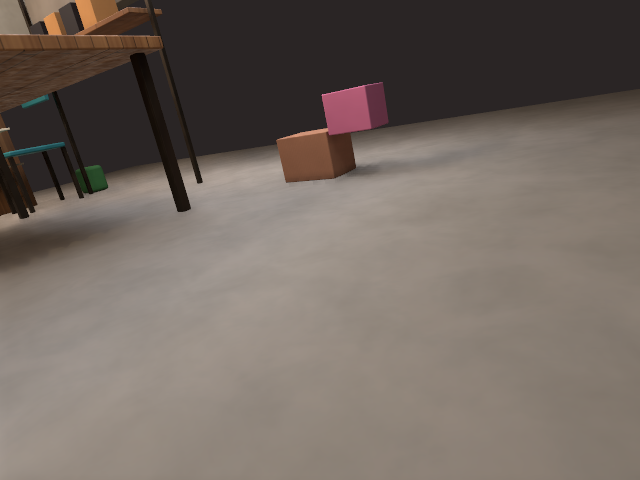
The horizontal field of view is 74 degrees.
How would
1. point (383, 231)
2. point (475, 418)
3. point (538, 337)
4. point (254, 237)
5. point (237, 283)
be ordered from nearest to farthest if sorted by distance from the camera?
point (475, 418) < point (538, 337) < point (237, 283) < point (383, 231) < point (254, 237)

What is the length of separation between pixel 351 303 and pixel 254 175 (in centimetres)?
205.7

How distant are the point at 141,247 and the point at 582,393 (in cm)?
137.2

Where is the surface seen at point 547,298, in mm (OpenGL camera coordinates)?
(349, -90, -655)

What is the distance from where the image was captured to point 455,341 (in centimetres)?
59.7

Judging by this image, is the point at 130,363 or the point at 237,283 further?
the point at 237,283

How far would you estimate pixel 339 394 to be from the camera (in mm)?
539

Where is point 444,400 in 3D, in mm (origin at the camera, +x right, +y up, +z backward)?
(143, -185, -492)

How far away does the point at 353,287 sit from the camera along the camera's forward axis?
83.1cm

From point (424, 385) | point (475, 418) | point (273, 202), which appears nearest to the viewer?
point (475, 418)

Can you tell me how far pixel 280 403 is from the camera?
545 mm

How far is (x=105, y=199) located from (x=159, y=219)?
1434mm

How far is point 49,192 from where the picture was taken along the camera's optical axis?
4811 millimetres

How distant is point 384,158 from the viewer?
230.4 cm

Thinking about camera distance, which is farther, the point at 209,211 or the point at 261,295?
the point at 209,211

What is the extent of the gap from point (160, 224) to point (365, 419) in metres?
1.526

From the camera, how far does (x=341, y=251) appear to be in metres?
1.040

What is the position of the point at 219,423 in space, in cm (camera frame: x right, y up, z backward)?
(-12.5, -22.8, -53.2)

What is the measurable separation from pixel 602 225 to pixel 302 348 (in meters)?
0.674

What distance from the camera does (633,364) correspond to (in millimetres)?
487

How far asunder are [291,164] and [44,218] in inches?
69.25

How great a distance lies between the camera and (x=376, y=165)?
7.018 feet

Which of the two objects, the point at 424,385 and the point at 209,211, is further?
the point at 209,211
